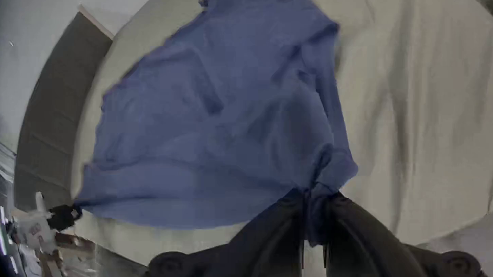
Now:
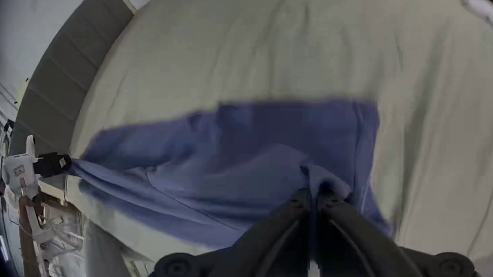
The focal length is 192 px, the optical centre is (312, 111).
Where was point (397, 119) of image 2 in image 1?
[377, 68]
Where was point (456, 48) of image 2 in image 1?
out of view
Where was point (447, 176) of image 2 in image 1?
[446, 117]
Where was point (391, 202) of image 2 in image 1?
[389, 154]
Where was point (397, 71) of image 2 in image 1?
[369, 23]
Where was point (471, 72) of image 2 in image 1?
[448, 13]
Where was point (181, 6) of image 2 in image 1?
[153, 18]
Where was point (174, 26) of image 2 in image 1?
[148, 37]
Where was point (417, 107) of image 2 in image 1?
[396, 53]
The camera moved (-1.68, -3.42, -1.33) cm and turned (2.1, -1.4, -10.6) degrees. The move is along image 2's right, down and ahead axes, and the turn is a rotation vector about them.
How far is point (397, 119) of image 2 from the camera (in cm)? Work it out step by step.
In image 1: (377, 68)
Lens distortion: too large to triangulate
Estimated depth ≈ 20.9 cm
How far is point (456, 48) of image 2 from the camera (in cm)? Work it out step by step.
In image 1: out of view, so can't triangulate
Estimated depth ≈ 24.2 cm
